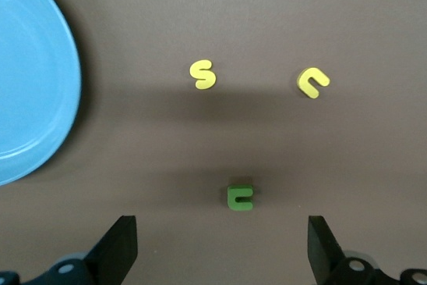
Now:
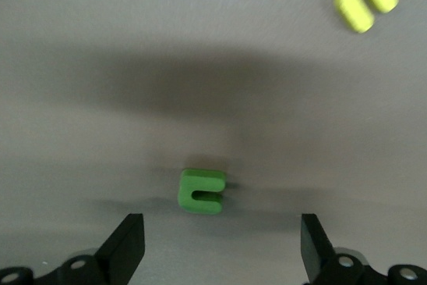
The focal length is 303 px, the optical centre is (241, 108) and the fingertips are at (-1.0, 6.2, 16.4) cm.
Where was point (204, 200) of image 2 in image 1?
[242, 202]
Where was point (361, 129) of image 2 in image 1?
[326, 149]
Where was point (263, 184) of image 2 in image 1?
[275, 189]
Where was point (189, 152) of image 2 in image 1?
[230, 175]
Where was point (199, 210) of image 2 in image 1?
[240, 208]
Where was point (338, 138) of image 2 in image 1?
[314, 156]
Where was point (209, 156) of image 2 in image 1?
[242, 176]
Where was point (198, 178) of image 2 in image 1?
[237, 189]
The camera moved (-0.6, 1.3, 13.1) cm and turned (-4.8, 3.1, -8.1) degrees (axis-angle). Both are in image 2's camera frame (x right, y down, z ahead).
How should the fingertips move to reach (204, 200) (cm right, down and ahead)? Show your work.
In image 1: (242, 202)
Lens distortion: small
With the camera's turn undone = (242, 202) rotated by (4.8, -3.1, 8.1) degrees = (215, 173)
Shift in y = 173 − 200 = -27 px
Pixels from centre = 173 − 108 = 65 px
Depth = (focal length × move down − pixels from centre × move ahead) / shift = (303 × 1.3 − 65 × 13.1) / (-27) = (393.9 − 851.5) / (-27) = -457.6 / (-27) = 16.9 cm
Right of the camera = (x − centre x) × depth / focal length = (204 − 241) × 16.9 / 303 = -2.1 cm
Down from the camera = (y − centre y) × depth / focal length = (200 − 108) × 16.9 / 303 = 5.1 cm
From the fingertips = (right, down, depth) − fingertips = (-2.1, 5.1, 16.9) − (-1.0, 6.2, 16.4) = (-1.1, -1.1, 0.5) cm
Between the fingers? maybe
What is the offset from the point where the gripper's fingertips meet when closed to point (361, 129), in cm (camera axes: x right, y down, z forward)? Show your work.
In image 1: (326, 149)
Lens distortion: small
With the camera's turn undone = (326, 149) rotated by (4.8, -3.1, 8.1) degrees = (303, 133)
Shift in x = 303 − 361 = -58 px
Pixels from centre = 303 − 241 = 62 px
Depth = (focal length × move right − pixels from centre × move ahead) / shift = (303 × (-0.6) − 62 × 13.1) / (-58) = (-181.8 − 812.2) / (-58) = -994 / (-58) = 17.1 cm
Right of the camera = (x − centre x) × depth / focal length = (361 − 241) × 17.1 / 303 = 6.8 cm
Down from the camera = (y − centre y) × depth / focal length = (129 − 108) × 17.1 / 303 = 1.2 cm
From the fingertips = (right, down, depth) − fingertips = (6.8, 1.2, 17.1) − (-1.0, 6.2, 16.4) = (7.8, -5.0, 0.7) cm
Between the fingers? no
